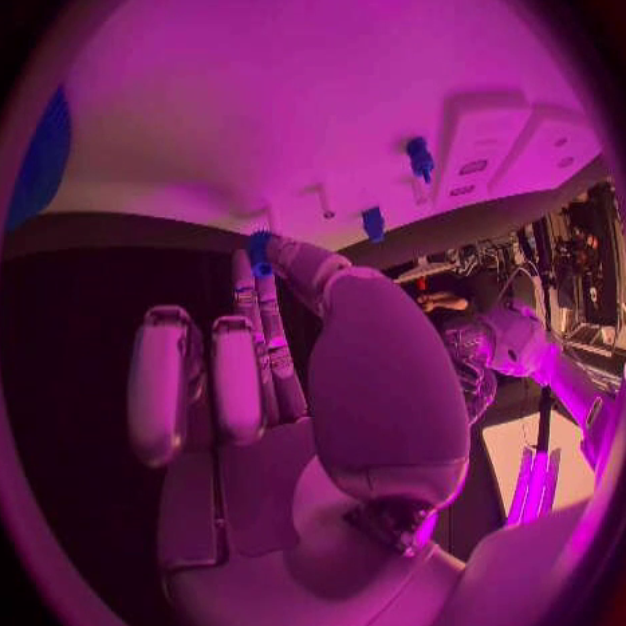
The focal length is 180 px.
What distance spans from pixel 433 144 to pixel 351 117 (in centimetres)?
6.1

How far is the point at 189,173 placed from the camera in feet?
0.223

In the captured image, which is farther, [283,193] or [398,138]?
[283,193]

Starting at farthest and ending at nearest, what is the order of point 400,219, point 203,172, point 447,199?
point 400,219
point 447,199
point 203,172

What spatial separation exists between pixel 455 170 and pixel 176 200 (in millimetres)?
188

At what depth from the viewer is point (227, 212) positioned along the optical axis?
11.2cm

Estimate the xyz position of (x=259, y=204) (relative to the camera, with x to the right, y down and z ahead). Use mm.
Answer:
(-38, -62, 117)

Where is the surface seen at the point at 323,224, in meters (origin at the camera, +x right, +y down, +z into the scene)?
(0.011, -0.073, 0.176)

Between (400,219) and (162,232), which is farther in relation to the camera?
(400,219)

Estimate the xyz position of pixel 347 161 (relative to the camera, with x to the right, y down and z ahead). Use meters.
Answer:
(0.022, -0.075, 0.095)

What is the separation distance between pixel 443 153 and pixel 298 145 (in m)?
0.095

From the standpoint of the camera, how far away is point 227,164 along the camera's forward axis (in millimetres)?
74

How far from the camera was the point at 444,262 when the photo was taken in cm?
124.3

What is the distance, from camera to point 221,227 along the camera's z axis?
0.414 feet

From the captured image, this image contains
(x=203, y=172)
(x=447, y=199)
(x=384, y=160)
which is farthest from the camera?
(x=447, y=199)

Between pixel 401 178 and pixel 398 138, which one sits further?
pixel 401 178

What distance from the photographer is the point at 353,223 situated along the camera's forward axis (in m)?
0.189

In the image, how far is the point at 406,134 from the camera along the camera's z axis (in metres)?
0.075

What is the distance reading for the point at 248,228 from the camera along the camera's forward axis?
0.468ft

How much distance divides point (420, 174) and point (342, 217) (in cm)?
9.2

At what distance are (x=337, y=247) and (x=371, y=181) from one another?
14.0cm

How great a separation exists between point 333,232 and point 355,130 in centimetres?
12.9

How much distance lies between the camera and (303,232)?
0.597 ft
